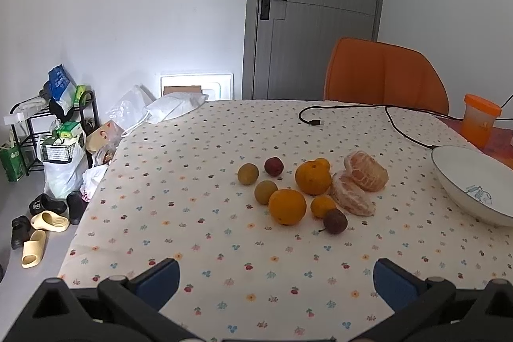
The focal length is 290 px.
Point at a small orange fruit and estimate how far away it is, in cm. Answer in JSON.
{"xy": [322, 204], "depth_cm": 31.0}
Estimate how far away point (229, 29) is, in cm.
157.5
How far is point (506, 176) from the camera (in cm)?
39.9
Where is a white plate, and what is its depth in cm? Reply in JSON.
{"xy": [489, 190], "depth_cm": 39.7}
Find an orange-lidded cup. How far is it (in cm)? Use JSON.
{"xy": [480, 115], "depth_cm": 55.2}
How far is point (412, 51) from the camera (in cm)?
89.4
